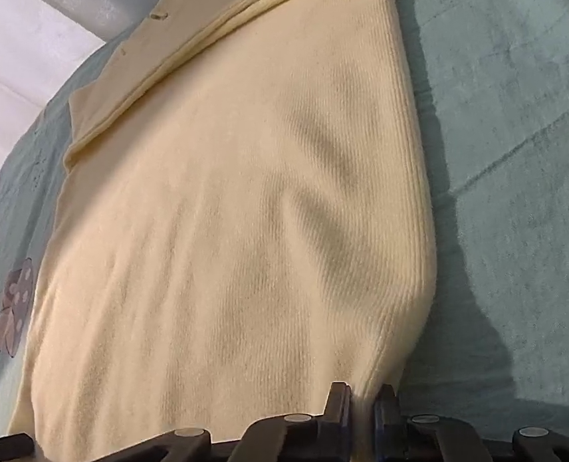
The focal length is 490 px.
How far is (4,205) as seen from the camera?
0.770m

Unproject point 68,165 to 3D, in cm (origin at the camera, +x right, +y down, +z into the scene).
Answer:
(-23.9, -7.5, 50.9)

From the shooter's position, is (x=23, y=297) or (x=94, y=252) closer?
(x=94, y=252)

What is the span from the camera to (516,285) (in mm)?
160

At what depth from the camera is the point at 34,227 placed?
55.8 cm

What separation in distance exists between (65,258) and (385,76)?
33.3cm

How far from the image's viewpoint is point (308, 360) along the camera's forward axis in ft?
0.655

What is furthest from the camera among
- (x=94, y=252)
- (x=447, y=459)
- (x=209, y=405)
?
(x=94, y=252)

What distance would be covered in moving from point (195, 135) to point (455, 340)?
246mm

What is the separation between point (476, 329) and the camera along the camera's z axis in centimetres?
16.2

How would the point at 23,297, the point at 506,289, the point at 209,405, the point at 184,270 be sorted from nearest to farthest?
the point at 506,289, the point at 209,405, the point at 184,270, the point at 23,297

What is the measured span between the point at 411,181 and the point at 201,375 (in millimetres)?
138

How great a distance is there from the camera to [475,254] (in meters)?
0.174

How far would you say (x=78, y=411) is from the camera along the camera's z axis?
0.312 m

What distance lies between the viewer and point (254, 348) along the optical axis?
22.4 cm

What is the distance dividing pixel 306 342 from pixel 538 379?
9.6 cm

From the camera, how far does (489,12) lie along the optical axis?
21.8cm

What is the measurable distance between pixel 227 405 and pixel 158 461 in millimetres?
146

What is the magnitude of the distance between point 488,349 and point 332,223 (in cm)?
9.0

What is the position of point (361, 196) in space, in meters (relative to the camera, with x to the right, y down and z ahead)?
(0.033, -0.015, 0.214)

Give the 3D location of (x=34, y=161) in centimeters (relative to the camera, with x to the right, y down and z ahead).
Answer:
(-39.3, -11.4, 70.5)
